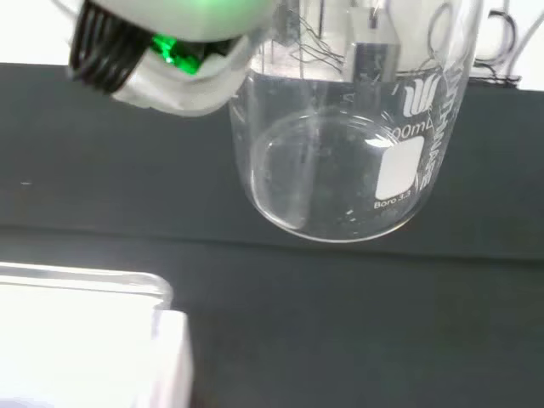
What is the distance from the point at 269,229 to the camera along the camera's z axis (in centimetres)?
41.3

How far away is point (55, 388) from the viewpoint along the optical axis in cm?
29.0

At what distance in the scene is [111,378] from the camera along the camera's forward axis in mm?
297

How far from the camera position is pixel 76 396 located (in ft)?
0.942

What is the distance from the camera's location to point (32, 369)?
0.299 metres

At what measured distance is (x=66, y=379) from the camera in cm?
29.5

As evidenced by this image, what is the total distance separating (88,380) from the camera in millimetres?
296

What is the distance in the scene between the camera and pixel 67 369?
0.986ft

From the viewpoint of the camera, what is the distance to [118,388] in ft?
0.961
